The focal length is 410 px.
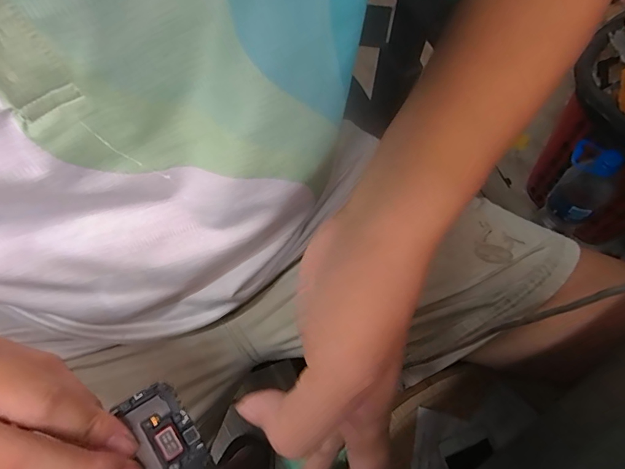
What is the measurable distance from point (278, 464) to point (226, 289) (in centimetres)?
58.3

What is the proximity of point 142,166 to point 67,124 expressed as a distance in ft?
0.145

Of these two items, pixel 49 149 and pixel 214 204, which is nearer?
pixel 49 149

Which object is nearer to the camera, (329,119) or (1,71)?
(1,71)

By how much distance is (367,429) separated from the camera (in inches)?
7.69

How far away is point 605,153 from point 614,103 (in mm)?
78

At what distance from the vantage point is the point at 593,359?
482 millimetres

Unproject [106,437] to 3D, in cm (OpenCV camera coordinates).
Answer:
(-10.2, 10.1, 21.1)

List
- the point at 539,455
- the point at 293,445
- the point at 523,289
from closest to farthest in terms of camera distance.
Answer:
1. the point at 293,445
2. the point at 523,289
3. the point at 539,455

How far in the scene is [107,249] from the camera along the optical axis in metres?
0.273

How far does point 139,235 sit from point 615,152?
689 mm

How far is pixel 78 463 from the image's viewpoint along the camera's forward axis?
7.50 inches

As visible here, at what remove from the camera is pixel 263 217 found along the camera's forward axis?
0.904 feet

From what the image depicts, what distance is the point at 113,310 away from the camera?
300mm

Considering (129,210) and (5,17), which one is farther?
(129,210)

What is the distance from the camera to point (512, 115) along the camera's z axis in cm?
20.9

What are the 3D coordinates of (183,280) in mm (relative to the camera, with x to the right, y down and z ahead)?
(-92, 33, 299)

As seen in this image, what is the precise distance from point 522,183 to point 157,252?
3.079 feet

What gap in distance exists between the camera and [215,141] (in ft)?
0.778

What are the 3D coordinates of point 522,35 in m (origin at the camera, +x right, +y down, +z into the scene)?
(0.116, -0.110, 0.218)

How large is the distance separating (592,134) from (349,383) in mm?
699

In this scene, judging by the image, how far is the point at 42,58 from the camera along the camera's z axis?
0.580ft

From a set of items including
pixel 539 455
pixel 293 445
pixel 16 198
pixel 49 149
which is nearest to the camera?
pixel 293 445
